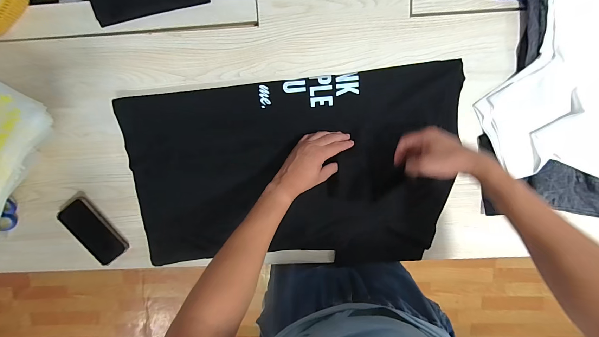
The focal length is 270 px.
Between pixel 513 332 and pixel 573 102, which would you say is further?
pixel 513 332

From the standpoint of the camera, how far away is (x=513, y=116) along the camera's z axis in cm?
54.3

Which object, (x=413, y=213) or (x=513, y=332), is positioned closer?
(x=413, y=213)

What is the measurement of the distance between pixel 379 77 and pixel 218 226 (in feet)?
1.577

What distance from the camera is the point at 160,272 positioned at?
150.8cm

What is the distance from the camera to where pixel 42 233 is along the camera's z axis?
2.434ft

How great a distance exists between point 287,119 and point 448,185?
14.71 inches

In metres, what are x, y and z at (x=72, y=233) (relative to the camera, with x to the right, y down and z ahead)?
(-0.523, 0.150, 0.622)

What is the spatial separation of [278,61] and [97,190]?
0.510 meters

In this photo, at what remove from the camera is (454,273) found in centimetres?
144.1

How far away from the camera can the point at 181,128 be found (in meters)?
0.588

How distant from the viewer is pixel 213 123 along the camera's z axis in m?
0.580

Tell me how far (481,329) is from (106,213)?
184.2cm

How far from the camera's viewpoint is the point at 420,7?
1.754ft

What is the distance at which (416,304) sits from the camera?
49.7 centimetres

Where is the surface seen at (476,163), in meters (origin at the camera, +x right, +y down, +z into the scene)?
(0.265, -0.007, 0.403)

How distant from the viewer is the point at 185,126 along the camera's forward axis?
23.06 inches

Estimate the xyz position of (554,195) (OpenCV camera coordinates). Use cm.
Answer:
(52.6, 5.6, 55.7)

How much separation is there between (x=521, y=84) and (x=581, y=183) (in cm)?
25.1

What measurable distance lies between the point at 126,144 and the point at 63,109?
0.418ft
